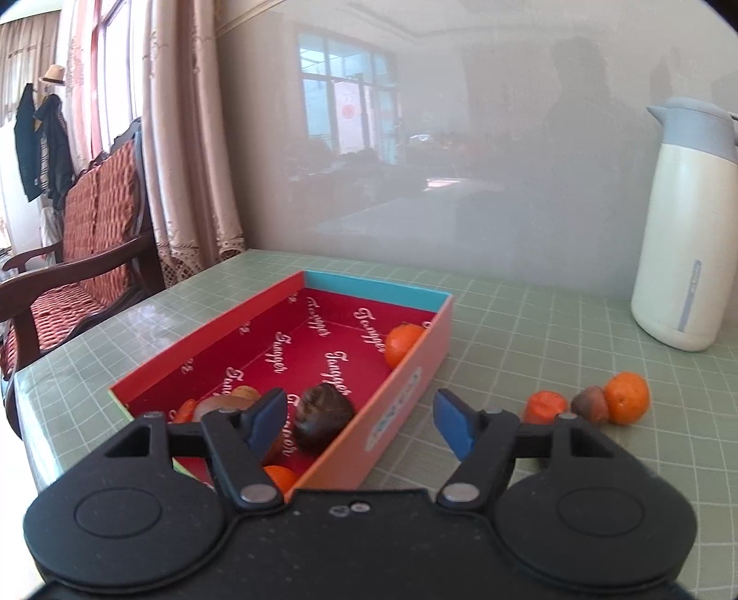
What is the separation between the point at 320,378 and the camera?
29.3 cm

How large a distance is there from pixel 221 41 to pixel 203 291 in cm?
60.3

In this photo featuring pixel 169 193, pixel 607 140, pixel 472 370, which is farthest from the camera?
pixel 169 193

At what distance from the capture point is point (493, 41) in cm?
33.2

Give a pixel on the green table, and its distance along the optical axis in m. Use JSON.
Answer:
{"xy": [531, 323], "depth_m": 0.345}

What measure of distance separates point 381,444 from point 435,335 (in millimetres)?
95

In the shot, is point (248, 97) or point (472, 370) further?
point (248, 97)

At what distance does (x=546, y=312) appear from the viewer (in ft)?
1.18

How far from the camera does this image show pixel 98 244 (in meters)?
0.93

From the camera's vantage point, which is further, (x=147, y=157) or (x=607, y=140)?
(x=147, y=157)

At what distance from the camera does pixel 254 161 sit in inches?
25.63

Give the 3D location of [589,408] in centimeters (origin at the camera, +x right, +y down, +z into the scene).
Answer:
(15.8, 6.5, 19.4)

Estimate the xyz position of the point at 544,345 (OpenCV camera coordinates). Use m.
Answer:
(0.181, 0.031, 0.307)

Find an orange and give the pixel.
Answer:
(401, 344)

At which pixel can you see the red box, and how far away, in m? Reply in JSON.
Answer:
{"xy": [405, 393], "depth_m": 0.223}

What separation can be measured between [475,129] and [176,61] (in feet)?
2.05

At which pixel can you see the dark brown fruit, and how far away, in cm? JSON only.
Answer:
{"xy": [323, 416], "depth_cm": 20.7}

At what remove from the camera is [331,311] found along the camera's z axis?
0.37m

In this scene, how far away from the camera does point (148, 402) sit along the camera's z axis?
0.736 ft

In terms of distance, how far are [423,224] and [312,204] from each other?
223 millimetres

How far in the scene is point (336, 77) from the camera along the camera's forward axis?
48.1 cm
